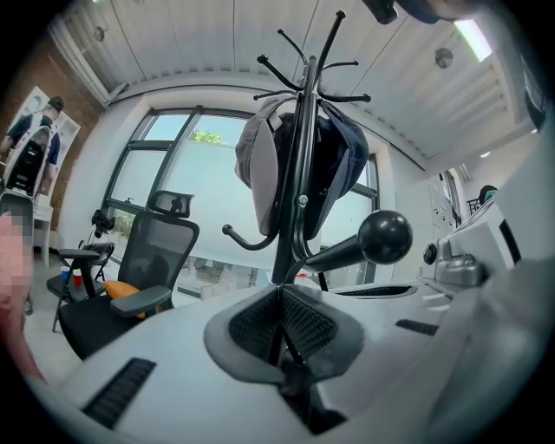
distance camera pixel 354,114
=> 118.7cm
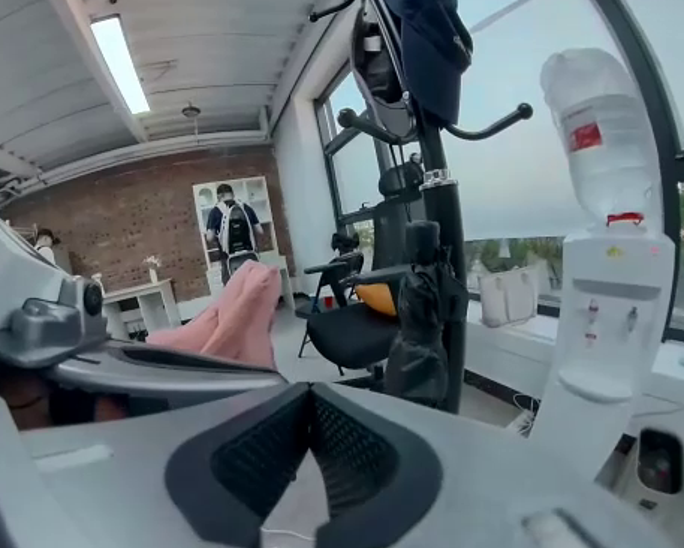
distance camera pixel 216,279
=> 248.7cm
